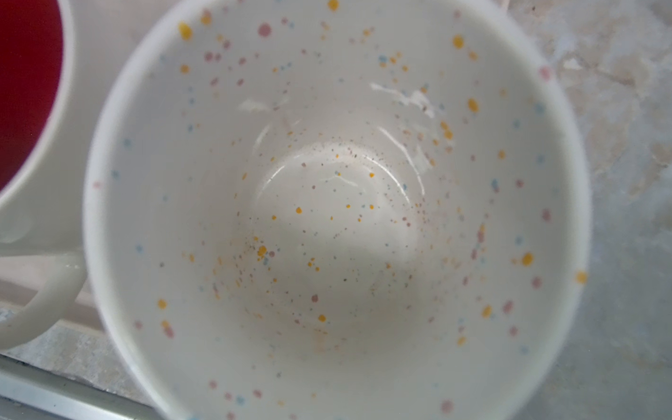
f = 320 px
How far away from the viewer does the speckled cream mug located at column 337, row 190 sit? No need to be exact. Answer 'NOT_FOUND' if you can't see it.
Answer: 14 centimeters.
